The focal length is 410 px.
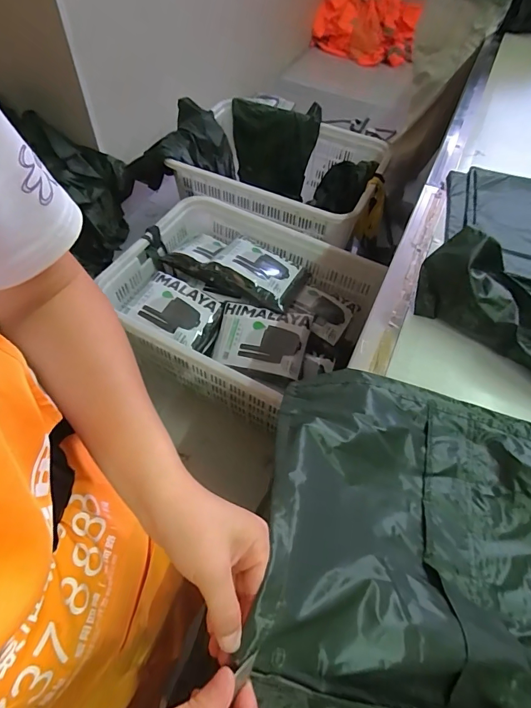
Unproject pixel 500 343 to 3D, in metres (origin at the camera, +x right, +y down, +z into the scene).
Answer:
(0.328, -0.016, 0.566)

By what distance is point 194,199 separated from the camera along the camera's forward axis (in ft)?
4.42

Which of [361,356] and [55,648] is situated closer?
[55,648]

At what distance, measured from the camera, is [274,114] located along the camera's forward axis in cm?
168.0

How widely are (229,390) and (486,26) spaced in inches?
58.02

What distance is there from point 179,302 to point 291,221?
550mm

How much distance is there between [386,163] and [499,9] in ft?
1.80

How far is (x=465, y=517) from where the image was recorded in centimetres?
45.4

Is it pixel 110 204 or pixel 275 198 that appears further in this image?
pixel 110 204

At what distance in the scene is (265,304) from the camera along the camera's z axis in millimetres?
1225

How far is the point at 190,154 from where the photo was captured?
4.991ft

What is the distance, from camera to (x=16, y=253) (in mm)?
243

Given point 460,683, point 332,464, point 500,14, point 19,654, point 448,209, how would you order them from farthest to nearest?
1. point 500,14
2. point 448,209
3. point 332,464
4. point 460,683
5. point 19,654

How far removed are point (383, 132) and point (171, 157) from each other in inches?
64.34

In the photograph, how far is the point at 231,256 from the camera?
49.41 inches

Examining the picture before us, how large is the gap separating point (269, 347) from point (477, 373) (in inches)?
25.72

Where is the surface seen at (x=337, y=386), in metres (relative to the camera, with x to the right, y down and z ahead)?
(0.092, 0.041, 0.521)

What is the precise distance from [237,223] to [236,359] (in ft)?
1.60

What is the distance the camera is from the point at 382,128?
2.50 metres

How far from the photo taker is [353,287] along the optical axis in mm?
1341

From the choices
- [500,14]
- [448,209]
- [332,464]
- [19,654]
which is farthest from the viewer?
[500,14]

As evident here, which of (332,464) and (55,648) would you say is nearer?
(55,648)

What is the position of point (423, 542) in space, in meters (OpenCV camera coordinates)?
(0.163, 0.193, 0.426)
